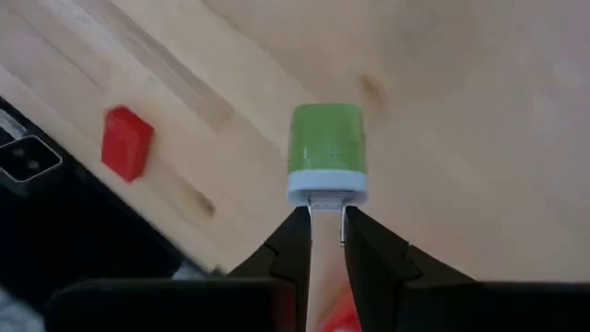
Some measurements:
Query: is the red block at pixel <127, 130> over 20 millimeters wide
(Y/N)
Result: Y
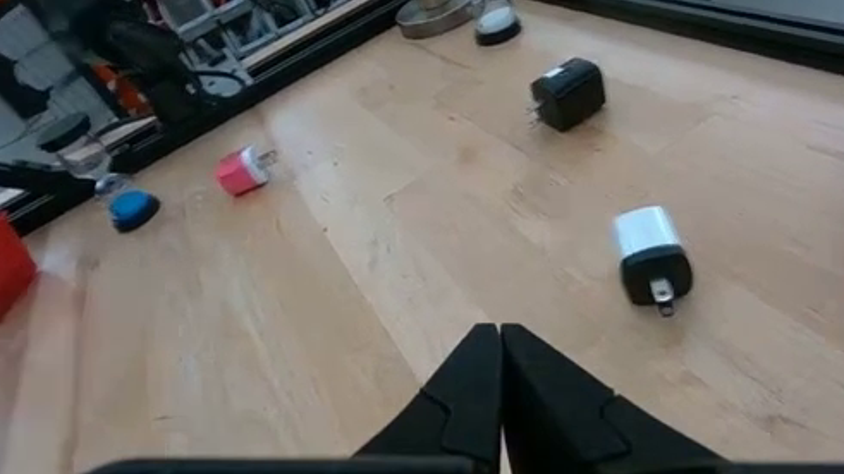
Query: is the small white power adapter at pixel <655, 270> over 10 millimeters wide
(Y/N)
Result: Y
